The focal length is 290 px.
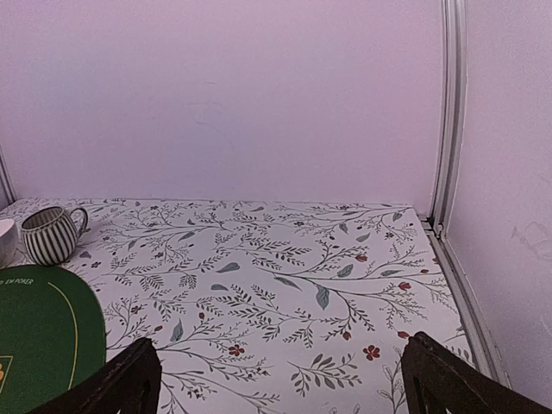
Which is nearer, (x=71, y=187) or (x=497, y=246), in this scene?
(x=497, y=246)

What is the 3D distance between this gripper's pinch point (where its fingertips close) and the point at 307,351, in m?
0.180

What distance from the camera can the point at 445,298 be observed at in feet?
0.939

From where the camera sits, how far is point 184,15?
1.369ft

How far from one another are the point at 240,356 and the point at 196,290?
0.116 meters

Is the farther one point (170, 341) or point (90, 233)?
point (90, 233)

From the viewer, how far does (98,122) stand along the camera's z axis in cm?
54.1

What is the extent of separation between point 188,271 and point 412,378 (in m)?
0.331

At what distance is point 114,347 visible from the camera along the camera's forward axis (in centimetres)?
25.2

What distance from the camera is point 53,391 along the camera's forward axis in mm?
188

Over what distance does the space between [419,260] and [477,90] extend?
25.7 cm

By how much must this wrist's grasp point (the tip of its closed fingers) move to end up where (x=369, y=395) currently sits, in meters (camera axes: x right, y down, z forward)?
(0.074, 0.104, 0.106)

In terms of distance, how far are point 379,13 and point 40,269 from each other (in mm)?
679

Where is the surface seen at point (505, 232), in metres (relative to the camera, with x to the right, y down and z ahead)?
(0.273, 0.033, 0.278)

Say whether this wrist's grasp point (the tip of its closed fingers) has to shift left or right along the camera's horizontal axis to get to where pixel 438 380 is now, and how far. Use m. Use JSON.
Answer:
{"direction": "right", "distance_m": 0.048}

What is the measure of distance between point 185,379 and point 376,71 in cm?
47.6

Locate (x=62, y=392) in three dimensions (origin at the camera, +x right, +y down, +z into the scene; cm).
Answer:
(-20.8, 18.0, 19.0)

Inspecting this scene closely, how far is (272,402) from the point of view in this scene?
204 mm

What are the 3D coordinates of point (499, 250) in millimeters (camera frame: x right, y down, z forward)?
(275, 56, 290)

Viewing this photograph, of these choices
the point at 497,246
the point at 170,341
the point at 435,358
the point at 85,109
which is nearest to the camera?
the point at 435,358

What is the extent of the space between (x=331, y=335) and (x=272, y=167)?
1.066 feet

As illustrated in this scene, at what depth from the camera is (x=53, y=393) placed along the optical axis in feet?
0.606

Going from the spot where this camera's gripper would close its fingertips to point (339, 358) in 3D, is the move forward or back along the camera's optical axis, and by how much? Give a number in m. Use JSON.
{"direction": "forward", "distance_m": 0.146}

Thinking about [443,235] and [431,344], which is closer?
[431,344]

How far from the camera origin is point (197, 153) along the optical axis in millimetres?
533

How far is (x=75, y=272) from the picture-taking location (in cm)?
36.7

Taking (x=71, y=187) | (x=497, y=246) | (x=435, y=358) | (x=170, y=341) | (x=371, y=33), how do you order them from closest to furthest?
1. (x=435, y=358)
2. (x=170, y=341)
3. (x=497, y=246)
4. (x=371, y=33)
5. (x=71, y=187)
